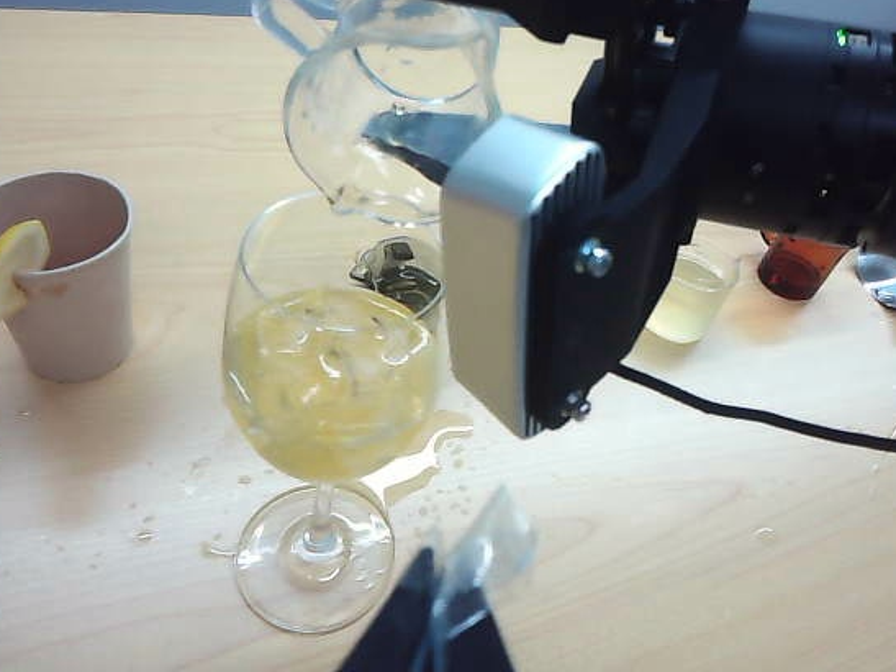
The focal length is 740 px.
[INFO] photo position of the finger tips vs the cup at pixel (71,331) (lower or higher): lower
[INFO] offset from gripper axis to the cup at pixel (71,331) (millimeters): left 214; down 124
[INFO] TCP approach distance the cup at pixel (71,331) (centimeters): 24.7
